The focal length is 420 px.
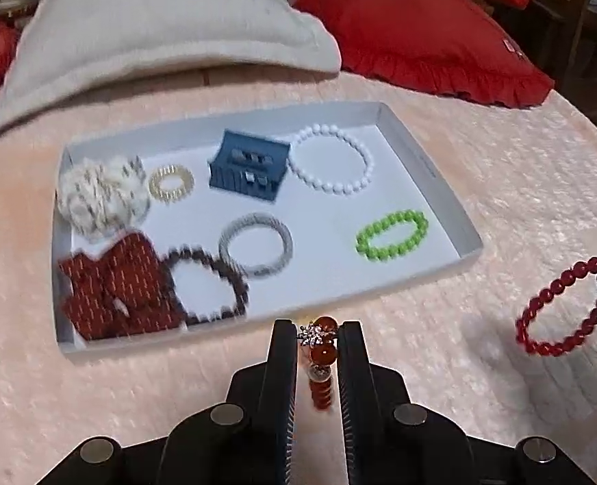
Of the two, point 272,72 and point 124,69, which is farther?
point 272,72

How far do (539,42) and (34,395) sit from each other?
1.34m

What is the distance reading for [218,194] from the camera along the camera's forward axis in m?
0.37

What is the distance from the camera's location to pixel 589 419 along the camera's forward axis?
26.9 cm

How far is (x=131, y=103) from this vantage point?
43.7cm

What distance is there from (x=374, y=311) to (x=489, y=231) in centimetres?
15.3

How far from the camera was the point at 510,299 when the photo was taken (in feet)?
1.10

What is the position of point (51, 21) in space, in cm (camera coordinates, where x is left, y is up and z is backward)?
(30.2, 26.4, -39.6)

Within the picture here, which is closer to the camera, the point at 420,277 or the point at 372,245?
the point at 420,277

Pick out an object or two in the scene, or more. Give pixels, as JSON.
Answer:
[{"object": "orange bead bracelet", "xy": [321, 370]}]

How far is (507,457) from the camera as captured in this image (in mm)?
67

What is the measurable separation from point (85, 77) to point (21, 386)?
0.32 metres

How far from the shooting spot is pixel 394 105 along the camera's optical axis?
1.598ft

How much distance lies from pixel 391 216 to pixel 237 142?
15.3 cm

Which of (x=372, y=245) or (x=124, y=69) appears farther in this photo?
(x=124, y=69)

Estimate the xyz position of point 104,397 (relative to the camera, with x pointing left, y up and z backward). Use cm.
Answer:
(13.3, -10.6, -25.4)

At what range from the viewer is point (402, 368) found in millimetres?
292

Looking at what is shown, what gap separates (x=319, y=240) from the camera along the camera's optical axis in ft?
1.15
